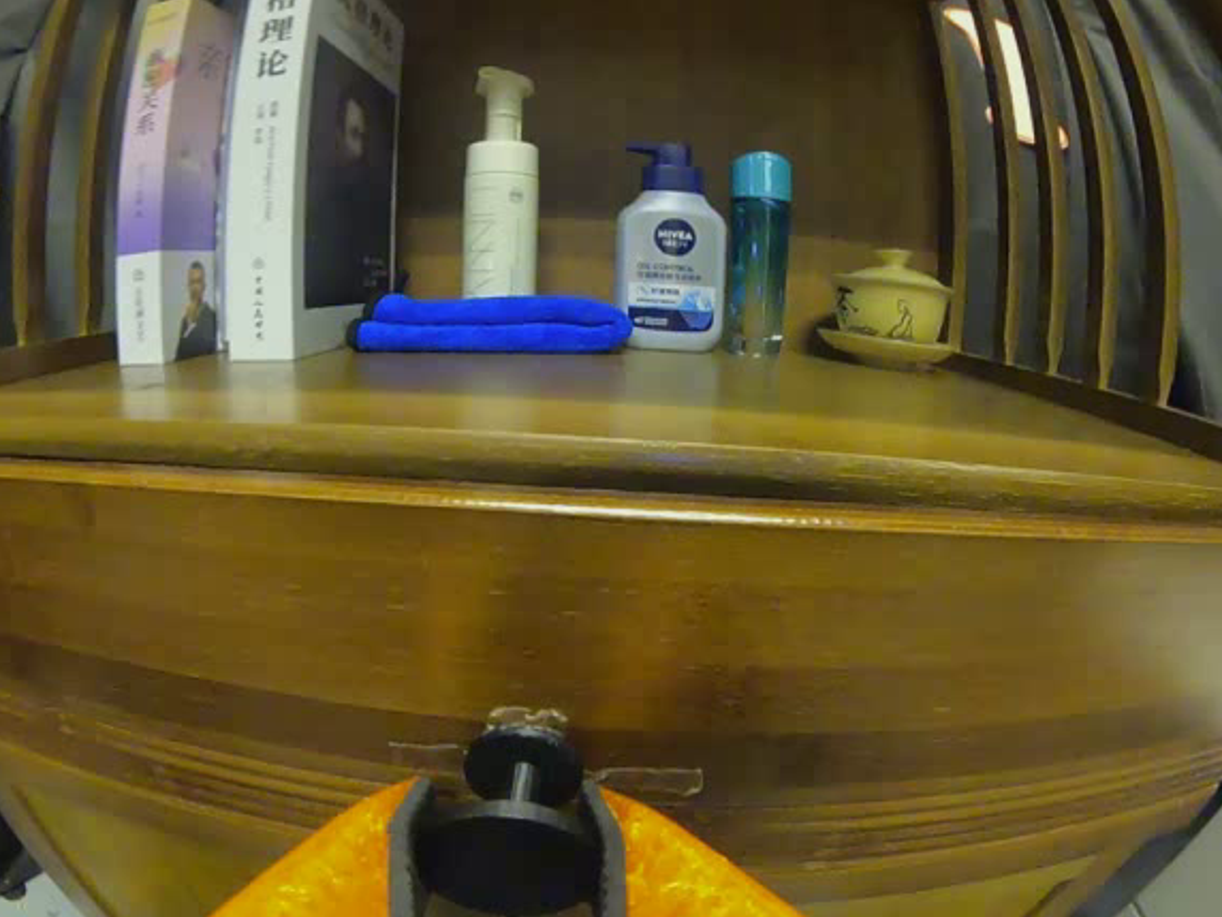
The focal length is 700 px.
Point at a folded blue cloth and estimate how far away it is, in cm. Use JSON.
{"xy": [492, 323], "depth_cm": 32.8}
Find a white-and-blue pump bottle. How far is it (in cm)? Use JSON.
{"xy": [671, 253], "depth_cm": 35.0}
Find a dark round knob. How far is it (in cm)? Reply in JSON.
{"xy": [509, 851], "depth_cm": 11.7}
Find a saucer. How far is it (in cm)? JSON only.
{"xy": [883, 351], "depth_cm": 36.3}
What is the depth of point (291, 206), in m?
0.272
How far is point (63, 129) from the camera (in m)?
0.251
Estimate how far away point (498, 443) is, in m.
0.157
